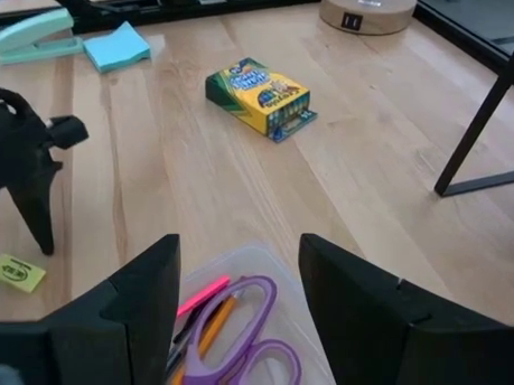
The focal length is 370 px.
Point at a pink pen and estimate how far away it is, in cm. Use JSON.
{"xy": [211, 290], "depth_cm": 25.7}
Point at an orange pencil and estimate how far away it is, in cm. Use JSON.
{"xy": [214, 328], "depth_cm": 24.7}
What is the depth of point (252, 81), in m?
0.414
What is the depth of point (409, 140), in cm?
38.1
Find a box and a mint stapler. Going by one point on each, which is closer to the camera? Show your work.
Box: pixel (263, 97), depth ≈ 39.2 cm
Mint stapler: pixel (17, 47), depth ≈ 50.5 cm
Depths: 39.2 < 50.5
Closer to the camera: box
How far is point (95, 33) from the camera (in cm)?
56.1
